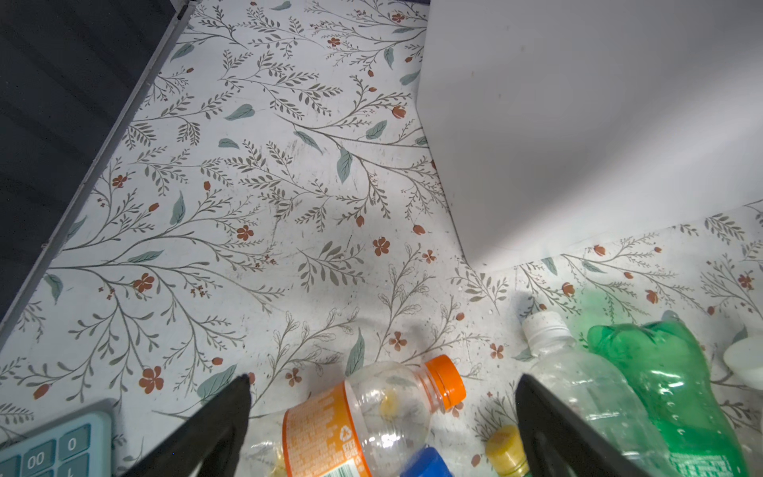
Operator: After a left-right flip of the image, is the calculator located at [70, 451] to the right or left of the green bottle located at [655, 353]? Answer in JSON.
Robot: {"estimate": "right"}
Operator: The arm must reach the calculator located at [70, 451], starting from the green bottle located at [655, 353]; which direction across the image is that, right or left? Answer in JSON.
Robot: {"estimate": "left"}
